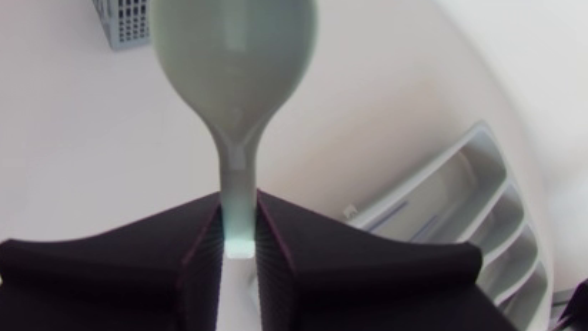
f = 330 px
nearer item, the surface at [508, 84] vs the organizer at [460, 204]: The organizer at [460, 204]
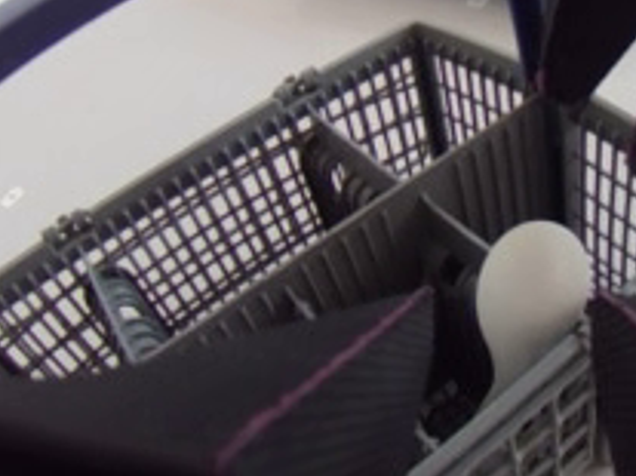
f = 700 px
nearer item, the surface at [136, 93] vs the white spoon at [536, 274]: The white spoon at [536, 274]
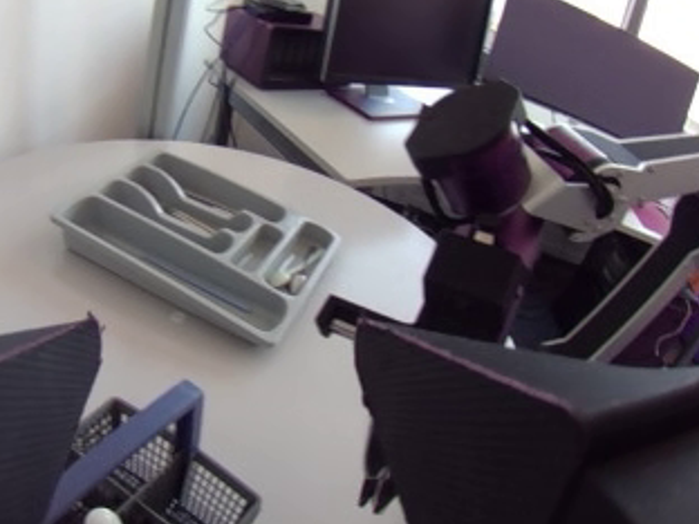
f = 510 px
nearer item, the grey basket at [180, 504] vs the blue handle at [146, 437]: The blue handle
